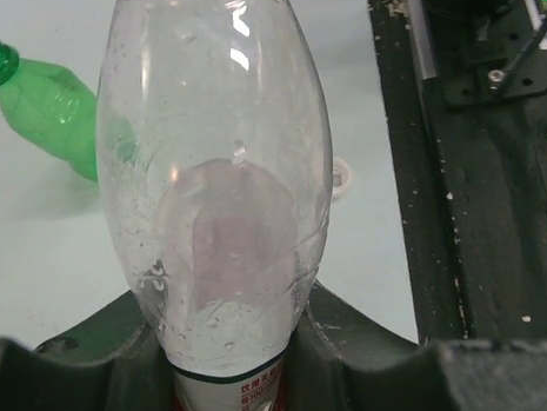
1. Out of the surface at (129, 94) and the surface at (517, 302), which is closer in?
the surface at (129, 94)
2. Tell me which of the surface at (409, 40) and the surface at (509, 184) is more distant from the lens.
the surface at (409, 40)
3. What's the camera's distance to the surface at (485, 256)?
12.3 in
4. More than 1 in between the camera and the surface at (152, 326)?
yes
